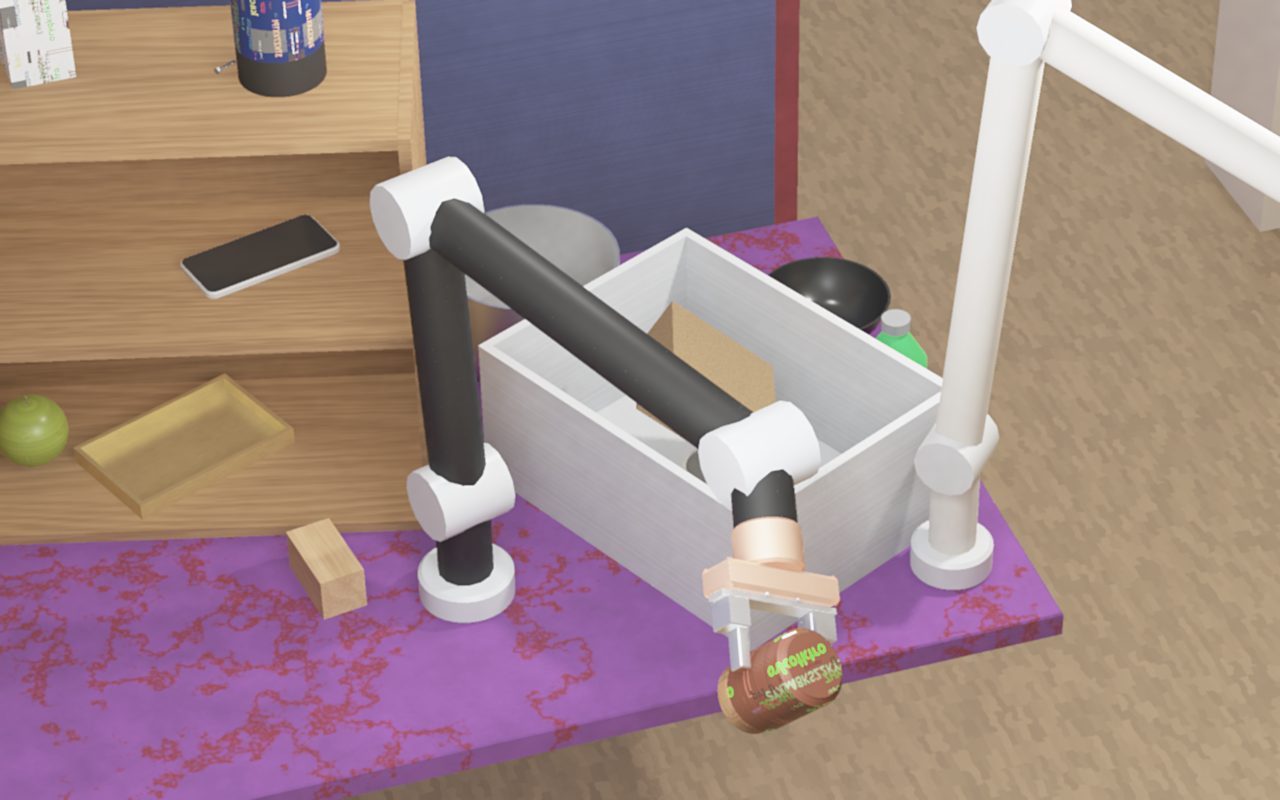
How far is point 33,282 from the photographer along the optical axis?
3514 mm

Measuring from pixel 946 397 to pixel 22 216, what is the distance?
1.003 m

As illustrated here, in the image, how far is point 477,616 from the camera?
136.02 inches

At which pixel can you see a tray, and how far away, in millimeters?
(183, 446), 3673 millimeters

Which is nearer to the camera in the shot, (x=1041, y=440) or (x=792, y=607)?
(x=792, y=607)

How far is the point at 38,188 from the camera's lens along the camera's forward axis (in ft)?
11.823

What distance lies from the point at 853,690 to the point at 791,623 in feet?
3.691

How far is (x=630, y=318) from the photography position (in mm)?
3693

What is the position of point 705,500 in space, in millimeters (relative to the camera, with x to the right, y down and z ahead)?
(64, 99, 3358)

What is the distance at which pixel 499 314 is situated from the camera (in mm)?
3699

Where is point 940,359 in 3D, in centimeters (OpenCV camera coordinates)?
(45.1, -6.1, 512.5)

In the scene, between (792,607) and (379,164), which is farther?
(379,164)

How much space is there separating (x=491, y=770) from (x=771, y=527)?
1533 millimetres

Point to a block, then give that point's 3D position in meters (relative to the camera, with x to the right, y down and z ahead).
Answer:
(326,568), at (-0.318, 0.171, 3.461)

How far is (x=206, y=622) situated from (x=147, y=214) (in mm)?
450

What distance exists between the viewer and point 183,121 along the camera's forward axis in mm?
3311

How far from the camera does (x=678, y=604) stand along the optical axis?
347.9 cm

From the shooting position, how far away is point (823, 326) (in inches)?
141.10

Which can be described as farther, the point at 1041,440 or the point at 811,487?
the point at 1041,440
